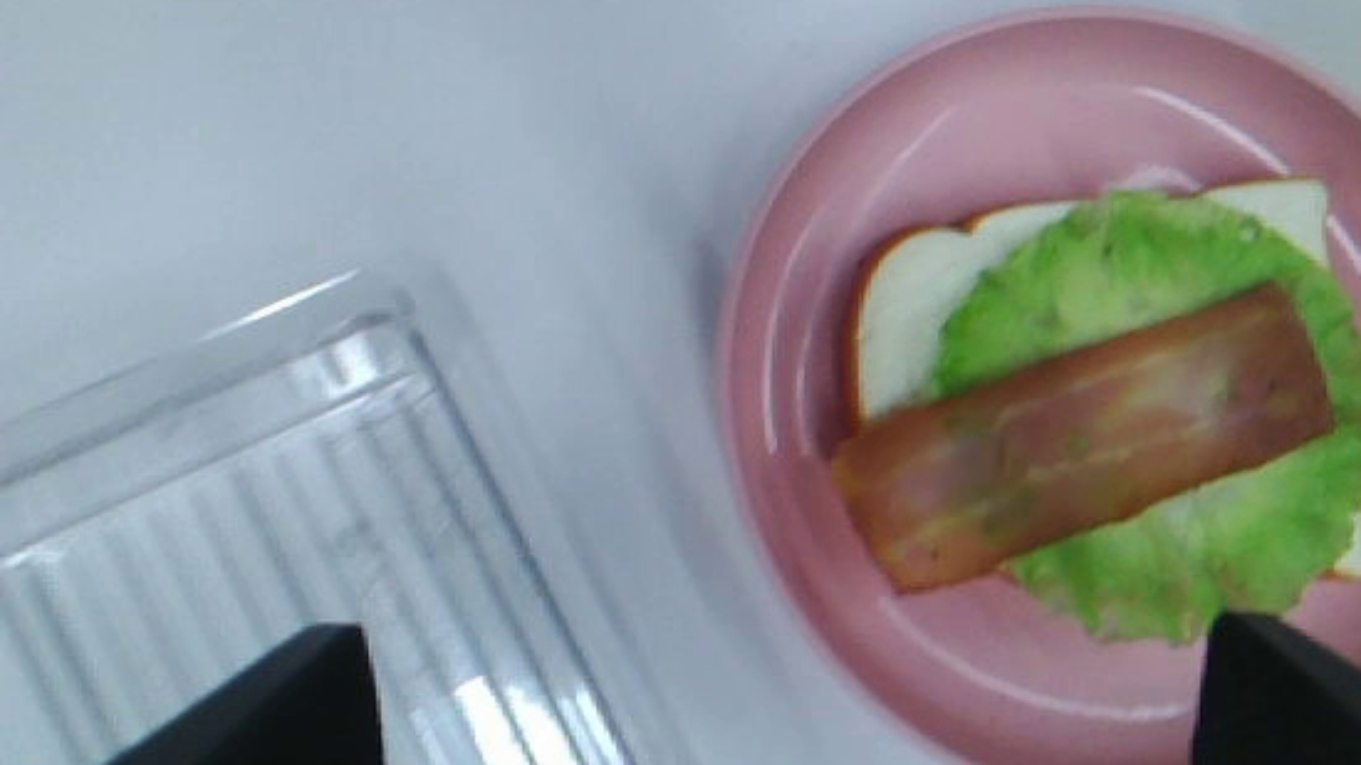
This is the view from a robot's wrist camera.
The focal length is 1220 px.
Question: Width across the bacon strip, please.
A: 6.4 centimetres B: 4.3 centimetres C: 2.9 centimetres
Answer: B

Question: distance camera the plate
A: 33.9 centimetres B: 20.9 centimetres
Answer: A

Question: What distance separates the bacon strip from the camera?
A: 29.8 centimetres B: 89.0 centimetres C: 51.5 centimetres D: 153.9 centimetres
Answer: A

Question: Please estimate the real-world length of the bacon strip, taking its longest visible dimension.
A: 12.1 centimetres B: 7.1 centimetres
Answer: A

